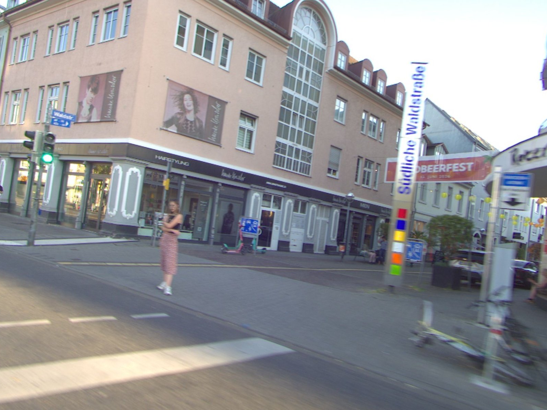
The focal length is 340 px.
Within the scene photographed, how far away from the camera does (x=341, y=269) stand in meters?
14.0

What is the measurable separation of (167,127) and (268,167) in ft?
19.2

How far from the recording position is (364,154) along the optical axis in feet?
78.4

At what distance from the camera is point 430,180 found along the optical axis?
62.8 feet

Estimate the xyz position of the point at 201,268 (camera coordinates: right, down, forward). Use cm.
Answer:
(-202, 169, 929)

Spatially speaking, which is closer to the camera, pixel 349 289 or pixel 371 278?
pixel 349 289

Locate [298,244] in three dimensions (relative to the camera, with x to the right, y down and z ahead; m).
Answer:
(1.51, 2.31, 20.25)

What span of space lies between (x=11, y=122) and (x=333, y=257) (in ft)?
67.5

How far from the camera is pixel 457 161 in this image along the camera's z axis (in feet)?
59.4

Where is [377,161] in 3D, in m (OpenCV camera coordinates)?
(7.52, -3.03, 24.93)

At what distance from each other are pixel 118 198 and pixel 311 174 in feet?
37.2

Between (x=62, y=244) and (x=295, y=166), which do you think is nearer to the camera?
(x=62, y=244)

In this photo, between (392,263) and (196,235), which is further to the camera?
(196,235)

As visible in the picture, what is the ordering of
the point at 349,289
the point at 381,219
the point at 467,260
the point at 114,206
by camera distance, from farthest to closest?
the point at 381,219
the point at 467,260
the point at 114,206
the point at 349,289

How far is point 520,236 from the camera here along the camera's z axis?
44173 mm

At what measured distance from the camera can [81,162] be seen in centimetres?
1534

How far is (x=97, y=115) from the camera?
14.6 meters

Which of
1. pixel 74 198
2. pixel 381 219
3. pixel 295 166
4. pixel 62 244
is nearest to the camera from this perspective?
pixel 62 244

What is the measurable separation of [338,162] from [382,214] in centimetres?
600

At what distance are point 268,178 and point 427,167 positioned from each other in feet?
29.3

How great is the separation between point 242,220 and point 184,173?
3.35 metres

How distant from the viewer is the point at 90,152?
14.5 meters

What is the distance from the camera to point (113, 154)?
45.0ft
